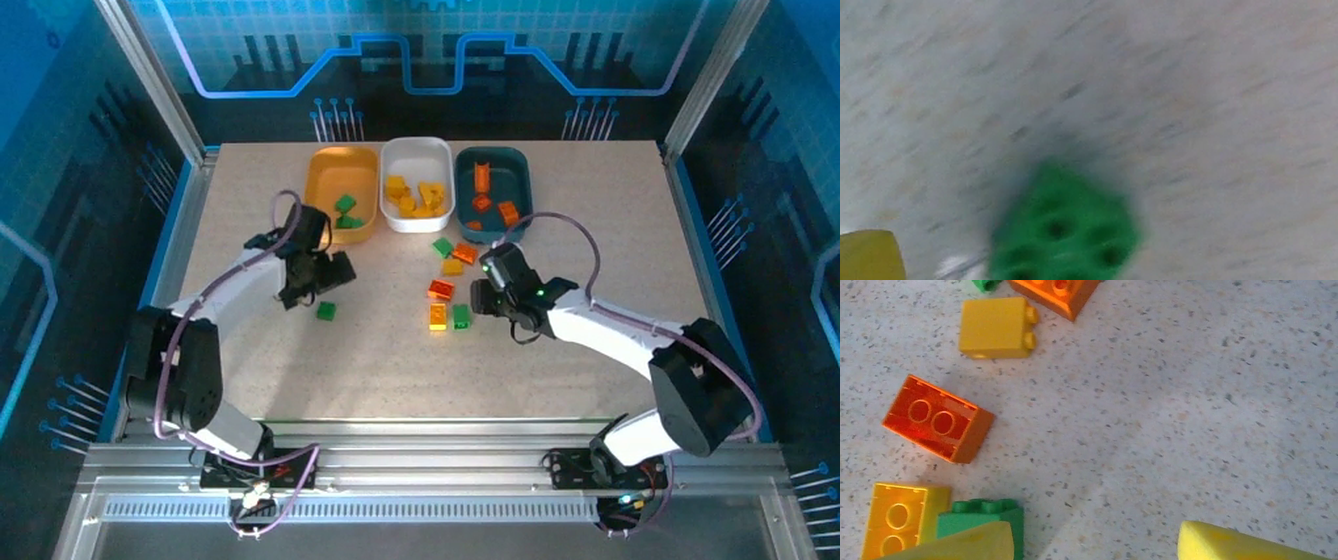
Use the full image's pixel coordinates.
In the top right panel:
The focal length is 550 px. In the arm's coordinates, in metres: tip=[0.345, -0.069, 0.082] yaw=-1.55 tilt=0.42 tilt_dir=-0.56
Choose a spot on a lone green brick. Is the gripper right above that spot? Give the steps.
Lone green brick: pixel (1064, 241)
Going straight down, the gripper lands at: (1105, 148)
Gap right in the picture ≈ -0.013 m
Gap up in the picture ≈ -0.019 m
Picture right, in the arm's axes = (cos(yaw), sin(yaw)) = (cos(-1.55), sin(-1.55)) = (0.021, -1.000)
Picture up, in the arm's axes = (-sin(yaw), cos(yaw)) = (1.000, 0.021)
Move = gap right · picture right + gap up · picture up = -0.013 · (0.021, -1.000) + (-0.019) · (1.000, 0.021) = (-0.019, 0.013) m
Goal = tip + move = (0.345, -0.069) + (-0.019, 0.013) = (0.326, -0.056) m
Distance to move = √((-0.019)² + 0.013²) = 0.023 m
Lined up (within 0.02 m)? 0.023 ≥ 0.02, so no
